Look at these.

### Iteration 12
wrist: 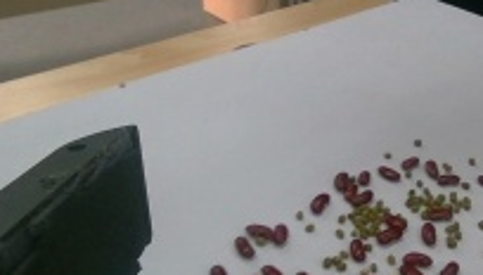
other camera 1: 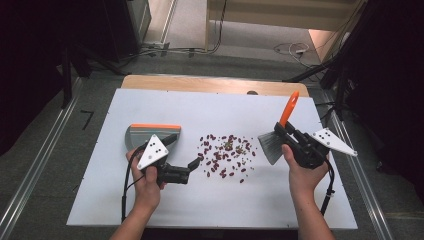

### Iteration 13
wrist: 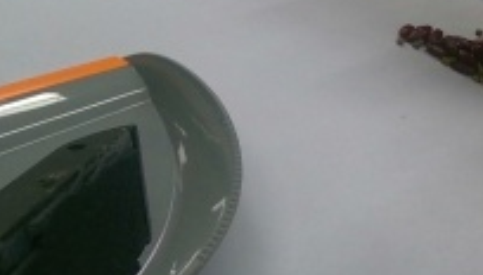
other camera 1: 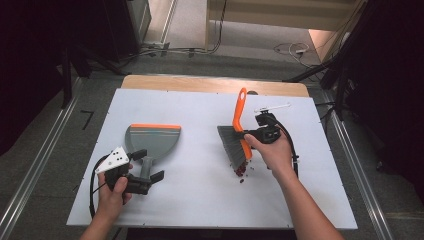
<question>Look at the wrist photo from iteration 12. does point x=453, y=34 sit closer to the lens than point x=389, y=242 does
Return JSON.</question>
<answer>{"result": false}</answer>
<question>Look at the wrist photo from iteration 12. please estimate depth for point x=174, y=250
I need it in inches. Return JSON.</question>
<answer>{"result_in": 11.3}</answer>
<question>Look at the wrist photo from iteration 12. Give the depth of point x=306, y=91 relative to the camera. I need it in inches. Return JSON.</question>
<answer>{"result_in": 16.9}</answer>
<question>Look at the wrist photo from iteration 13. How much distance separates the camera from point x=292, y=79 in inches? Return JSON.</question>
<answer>{"result_in": 11.0}</answer>
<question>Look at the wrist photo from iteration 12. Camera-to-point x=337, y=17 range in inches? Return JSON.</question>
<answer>{"result_in": 24.1}</answer>
